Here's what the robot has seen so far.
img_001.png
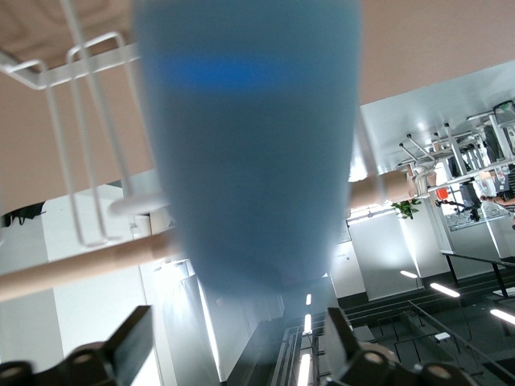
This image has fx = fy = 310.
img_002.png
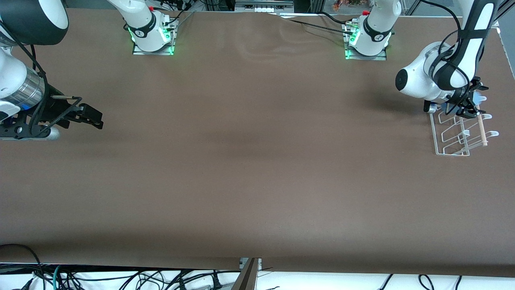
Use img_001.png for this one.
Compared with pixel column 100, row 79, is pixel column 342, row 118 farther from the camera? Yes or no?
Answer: no
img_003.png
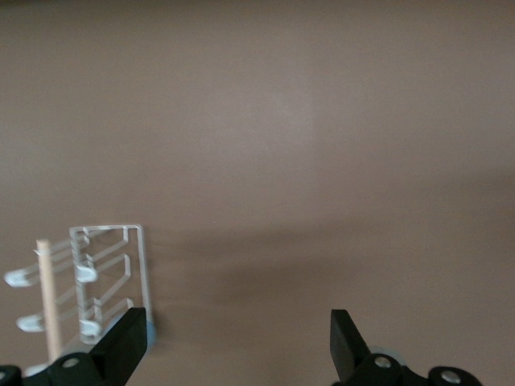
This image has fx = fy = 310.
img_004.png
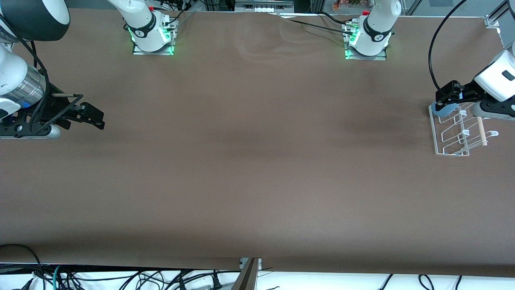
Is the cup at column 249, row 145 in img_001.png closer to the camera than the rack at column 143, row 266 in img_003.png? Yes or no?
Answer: yes
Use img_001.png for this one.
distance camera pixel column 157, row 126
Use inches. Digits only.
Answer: 4.4
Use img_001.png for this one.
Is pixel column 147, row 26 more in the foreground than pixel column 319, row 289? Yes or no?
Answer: yes
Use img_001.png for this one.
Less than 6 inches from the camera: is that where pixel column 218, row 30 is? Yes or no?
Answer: yes
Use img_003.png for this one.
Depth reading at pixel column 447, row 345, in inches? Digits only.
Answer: 23.3
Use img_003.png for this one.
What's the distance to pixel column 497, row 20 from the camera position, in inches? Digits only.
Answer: 20.7
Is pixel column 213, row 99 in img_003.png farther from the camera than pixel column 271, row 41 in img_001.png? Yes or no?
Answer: yes
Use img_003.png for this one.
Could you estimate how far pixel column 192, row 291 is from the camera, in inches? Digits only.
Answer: 23.6
